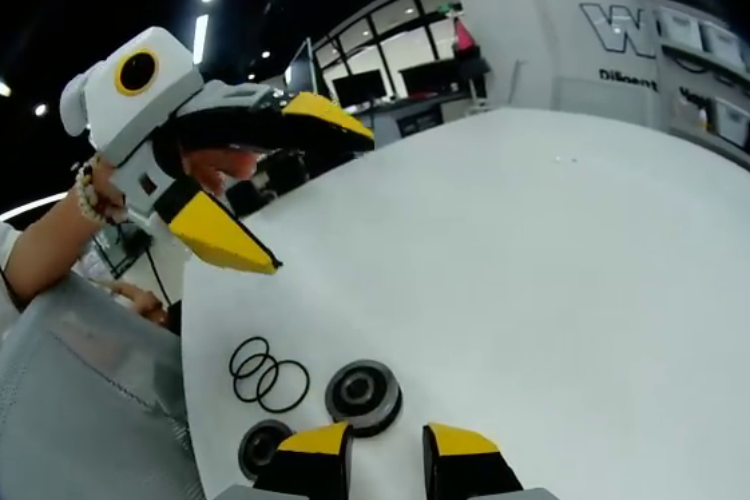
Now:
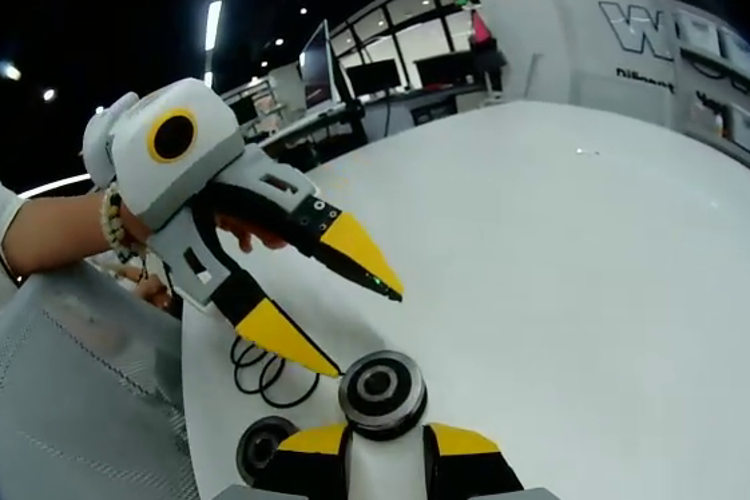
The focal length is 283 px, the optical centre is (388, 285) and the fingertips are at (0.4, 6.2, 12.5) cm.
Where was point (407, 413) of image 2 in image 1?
[384, 412]
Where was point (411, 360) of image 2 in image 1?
[387, 368]
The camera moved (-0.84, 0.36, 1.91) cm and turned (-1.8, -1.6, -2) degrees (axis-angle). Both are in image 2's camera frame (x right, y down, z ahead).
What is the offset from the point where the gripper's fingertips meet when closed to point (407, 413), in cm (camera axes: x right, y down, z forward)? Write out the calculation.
In image 1: (384, 412)
Lens distortion: too large to triangulate
Depth ~ 11.5 cm
Right of the camera ~ 0.8 cm
Down from the camera ~ 5.6 cm
Offset = (right, down, depth) - fingertips = (0.8, 5.6, 11.5) - (0.4, 6.2, 12.5) = (0.4, -0.6, -1.0) cm
Would closing now pinch that exact spot? yes
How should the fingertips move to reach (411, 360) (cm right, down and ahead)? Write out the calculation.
In image 1: (387, 368)
Lens distortion: small
Corrected for the turn = (387, 368) rotated by (1.8, 1.6, 2) degrees = (392, 358)
Disparity in x = 392 - 411 = -19 px
Pixels from centre = 392 - 388 = 4 px
Depth = (focal length * move right - pixels from centre * move ahead) / disparity = (283 * (-0.84) - 4 * 1.91) / (-19) = (-237.72 - 7.64) / (-19) = -245.36 / (-19) = 12.9 cm
Right of the camera = (x - centre x) * depth / focal length = (411 - 388) * 12.9 / 283 = 1.0 cm
Down from the camera = (y - centre y) * depth / focal length = (360 - 285) * 12.9 / 283 = 3.4 cm
Offset = (right, down, depth) - fingertips = (1.0, 3.4, 12.9) - (0.4, 6.2, 12.5) = (0.6, -2.8, 0.4) cm
Would closing now pinch that exact spot? no
